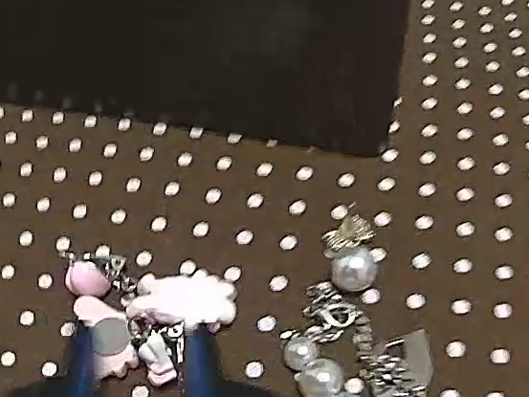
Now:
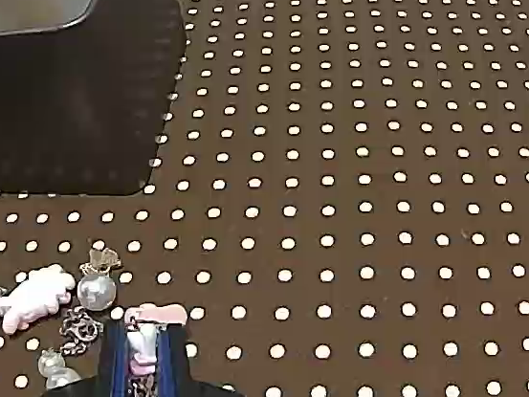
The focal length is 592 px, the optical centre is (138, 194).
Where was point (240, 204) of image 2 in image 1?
[484, 189]
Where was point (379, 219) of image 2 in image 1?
out of view
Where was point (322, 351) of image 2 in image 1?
out of view
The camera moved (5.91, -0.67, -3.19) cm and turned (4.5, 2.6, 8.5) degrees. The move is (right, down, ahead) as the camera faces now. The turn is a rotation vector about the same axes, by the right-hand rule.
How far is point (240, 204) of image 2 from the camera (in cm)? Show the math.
Same point in image 1: (484, 189)
Lens distortion: too large to triangulate
Estimated depth ≈ 18.5 cm
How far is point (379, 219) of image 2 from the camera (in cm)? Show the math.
Same point in image 1: out of view, so can't triangulate
Estimated depth ≈ 16.8 cm
